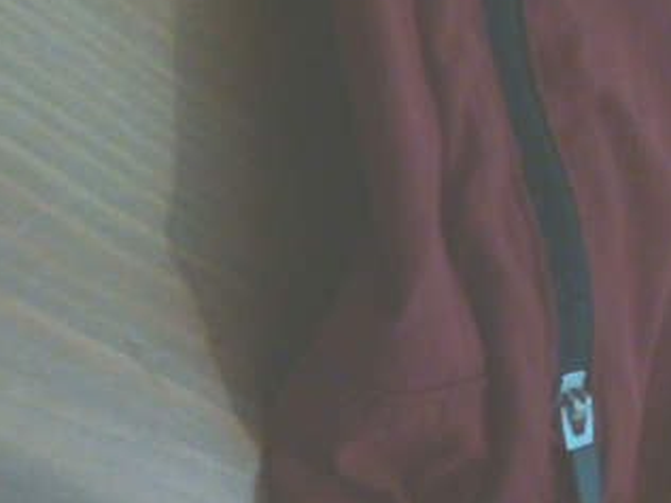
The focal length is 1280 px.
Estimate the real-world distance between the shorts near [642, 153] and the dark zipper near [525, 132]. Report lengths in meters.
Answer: Straight line: 0.035 m.
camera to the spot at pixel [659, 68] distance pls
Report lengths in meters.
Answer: I'd estimate 0.245 m.
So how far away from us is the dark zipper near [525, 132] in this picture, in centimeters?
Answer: I'd estimate 18.4 cm.
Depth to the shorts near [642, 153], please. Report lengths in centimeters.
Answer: It's roughly 21.0 cm from the lens.
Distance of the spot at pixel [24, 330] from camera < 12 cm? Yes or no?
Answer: No.
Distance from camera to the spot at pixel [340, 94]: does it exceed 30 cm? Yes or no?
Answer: No.
